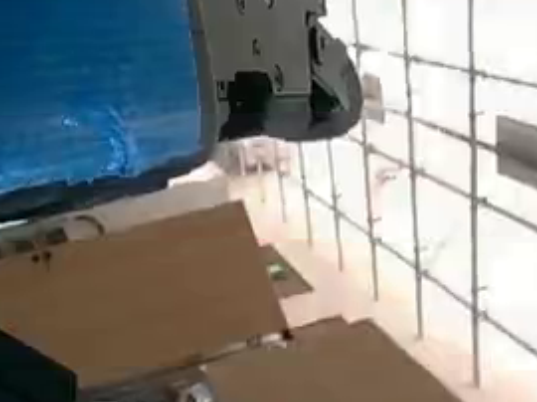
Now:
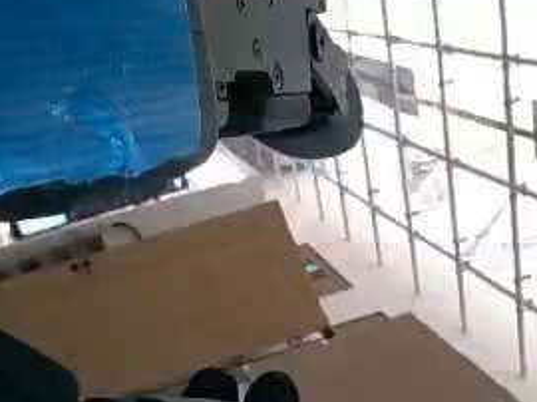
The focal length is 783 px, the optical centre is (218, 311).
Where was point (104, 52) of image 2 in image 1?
on the gripper
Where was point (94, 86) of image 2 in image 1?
on the gripper
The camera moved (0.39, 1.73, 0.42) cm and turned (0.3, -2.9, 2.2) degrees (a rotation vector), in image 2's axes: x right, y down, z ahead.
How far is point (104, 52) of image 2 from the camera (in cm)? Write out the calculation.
Same point in image 1: it moves with the camera, so can't triangulate
Estimated depth ≈ 6.5 cm
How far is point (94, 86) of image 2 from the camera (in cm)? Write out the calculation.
Same point in image 1: it moves with the camera, so can't triangulate
Estimated depth ≈ 6.4 cm
